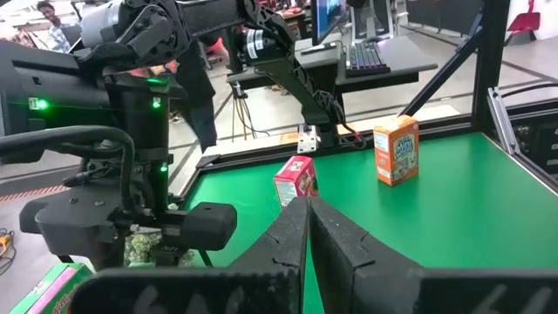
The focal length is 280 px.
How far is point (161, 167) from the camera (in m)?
0.26
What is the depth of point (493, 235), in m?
0.42
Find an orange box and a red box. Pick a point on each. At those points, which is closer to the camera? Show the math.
Orange box: pixel (396, 135), depth ≈ 52.2 cm
Red box: pixel (295, 180), depth ≈ 45.7 cm
Comparison: 45.7 < 52.2
Closer: red box
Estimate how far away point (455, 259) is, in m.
0.40
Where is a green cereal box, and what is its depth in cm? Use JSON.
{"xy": [47, 300], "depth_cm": 28.7}
